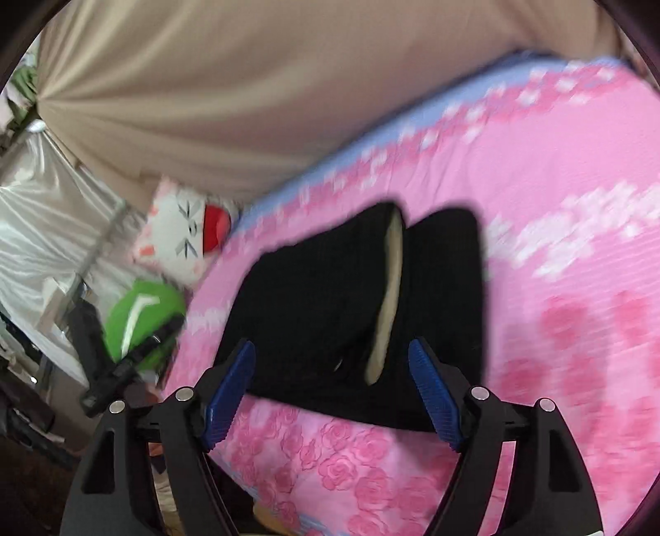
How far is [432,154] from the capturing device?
322 millimetres

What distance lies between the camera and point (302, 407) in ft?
0.767

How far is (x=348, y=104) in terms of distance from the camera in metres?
0.408

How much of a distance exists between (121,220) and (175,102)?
63.9cm

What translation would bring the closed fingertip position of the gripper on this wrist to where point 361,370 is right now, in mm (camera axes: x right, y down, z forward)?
(25, 41, 72)

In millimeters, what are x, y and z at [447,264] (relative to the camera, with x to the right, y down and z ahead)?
(91, -10, 185)

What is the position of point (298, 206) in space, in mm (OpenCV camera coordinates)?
(-74, -162, 568)

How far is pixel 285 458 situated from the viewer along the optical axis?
206 millimetres

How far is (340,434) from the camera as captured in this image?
190 mm

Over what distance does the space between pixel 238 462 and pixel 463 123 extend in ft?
1.868

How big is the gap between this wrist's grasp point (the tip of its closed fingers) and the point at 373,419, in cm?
9.4

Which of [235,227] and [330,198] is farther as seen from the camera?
[235,227]

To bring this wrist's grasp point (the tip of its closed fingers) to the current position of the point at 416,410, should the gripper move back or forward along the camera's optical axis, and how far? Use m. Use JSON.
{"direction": "forward", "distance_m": 0.025}

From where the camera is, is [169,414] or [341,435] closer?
[169,414]

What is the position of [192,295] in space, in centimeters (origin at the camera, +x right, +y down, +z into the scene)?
(-51.6, 7.0, 85.8)

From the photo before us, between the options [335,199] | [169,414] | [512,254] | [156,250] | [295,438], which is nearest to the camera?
[169,414]

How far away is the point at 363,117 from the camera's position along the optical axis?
452mm

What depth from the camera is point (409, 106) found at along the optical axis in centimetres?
42.7

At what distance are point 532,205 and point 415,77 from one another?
0.338 metres

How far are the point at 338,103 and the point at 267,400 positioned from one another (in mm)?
508

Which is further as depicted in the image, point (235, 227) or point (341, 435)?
point (235, 227)

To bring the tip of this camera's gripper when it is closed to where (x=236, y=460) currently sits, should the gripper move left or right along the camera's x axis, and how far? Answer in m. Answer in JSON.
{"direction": "left", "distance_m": 0.117}

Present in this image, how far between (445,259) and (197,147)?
0.697 meters

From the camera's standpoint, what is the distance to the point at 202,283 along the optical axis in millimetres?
845

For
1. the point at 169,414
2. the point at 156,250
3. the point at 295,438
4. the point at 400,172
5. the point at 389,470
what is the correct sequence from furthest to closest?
1. the point at 156,250
2. the point at 400,172
3. the point at 295,438
4. the point at 389,470
5. the point at 169,414

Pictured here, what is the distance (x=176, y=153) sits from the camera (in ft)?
1.960
